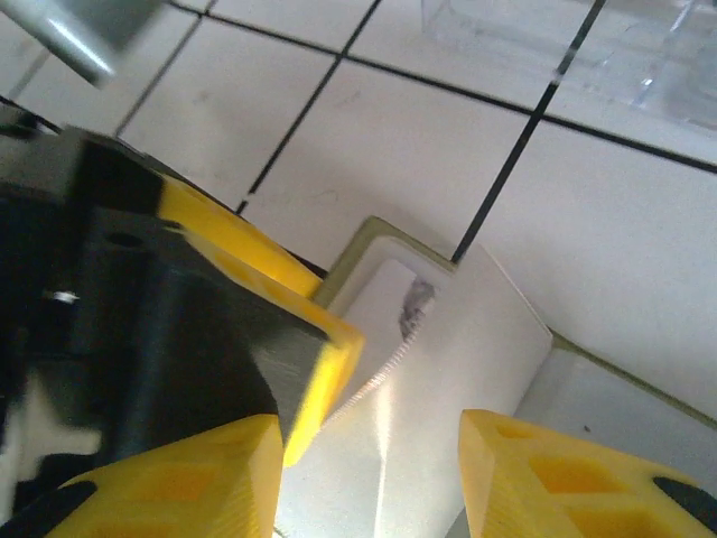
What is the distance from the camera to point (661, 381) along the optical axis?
14.1 centimetres

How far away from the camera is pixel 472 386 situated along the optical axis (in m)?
0.14

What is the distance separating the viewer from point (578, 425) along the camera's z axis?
0.448 feet

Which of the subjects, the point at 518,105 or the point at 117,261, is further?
the point at 518,105

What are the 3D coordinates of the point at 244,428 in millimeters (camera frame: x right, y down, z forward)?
(-21, 29, 82)

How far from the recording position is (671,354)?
0.14 m

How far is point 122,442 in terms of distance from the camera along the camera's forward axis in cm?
7.9

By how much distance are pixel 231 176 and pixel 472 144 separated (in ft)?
0.37

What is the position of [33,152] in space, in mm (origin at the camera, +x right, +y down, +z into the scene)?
(-68, -25, 91)

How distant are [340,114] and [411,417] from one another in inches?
5.49

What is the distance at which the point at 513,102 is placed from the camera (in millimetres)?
186

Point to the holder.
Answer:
(370,241)

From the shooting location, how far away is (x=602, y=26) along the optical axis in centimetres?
18.4

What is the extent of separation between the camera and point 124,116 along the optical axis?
246 millimetres

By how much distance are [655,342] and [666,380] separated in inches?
0.48

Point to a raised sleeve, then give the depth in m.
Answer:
(471, 371), 0.145 m

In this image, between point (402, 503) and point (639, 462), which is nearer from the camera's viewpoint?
point (639, 462)

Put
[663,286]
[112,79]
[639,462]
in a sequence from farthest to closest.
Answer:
[112,79], [663,286], [639,462]

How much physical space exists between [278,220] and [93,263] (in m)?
0.13
